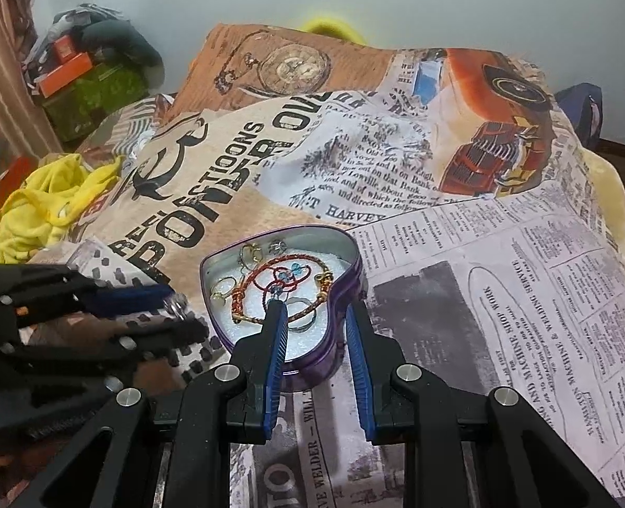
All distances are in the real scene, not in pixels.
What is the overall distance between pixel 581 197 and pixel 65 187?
2.772 ft

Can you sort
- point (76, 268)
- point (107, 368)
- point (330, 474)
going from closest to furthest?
point (107, 368)
point (330, 474)
point (76, 268)

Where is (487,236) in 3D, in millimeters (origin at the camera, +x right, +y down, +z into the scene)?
(129, -11, 212)

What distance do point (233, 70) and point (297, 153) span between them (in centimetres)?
37.1

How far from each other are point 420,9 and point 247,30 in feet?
2.810

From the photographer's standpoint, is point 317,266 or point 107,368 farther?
point 317,266

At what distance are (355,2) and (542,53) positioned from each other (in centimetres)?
83.1

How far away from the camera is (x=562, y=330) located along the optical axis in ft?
0.504

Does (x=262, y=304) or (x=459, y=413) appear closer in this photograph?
(x=459, y=413)

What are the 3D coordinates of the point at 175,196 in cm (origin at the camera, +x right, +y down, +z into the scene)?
(-12.8, -5.2, 27.9)

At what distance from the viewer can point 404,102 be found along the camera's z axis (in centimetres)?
45.8

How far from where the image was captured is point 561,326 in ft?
0.511

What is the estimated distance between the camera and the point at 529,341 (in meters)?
0.154

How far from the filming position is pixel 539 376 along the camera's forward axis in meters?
0.139

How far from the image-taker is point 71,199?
0.461 metres

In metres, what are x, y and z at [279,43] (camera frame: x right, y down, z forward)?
(-0.064, -0.403, 0.524)

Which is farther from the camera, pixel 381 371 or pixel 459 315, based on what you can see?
pixel 459 315

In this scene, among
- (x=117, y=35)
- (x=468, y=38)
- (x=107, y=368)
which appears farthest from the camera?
(x=117, y=35)

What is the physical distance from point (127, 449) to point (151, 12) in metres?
1.810

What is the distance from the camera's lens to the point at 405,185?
0.891ft

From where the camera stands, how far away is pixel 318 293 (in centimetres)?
18.5

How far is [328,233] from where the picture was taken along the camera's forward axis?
20.8 centimetres

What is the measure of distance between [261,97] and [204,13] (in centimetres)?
114.5
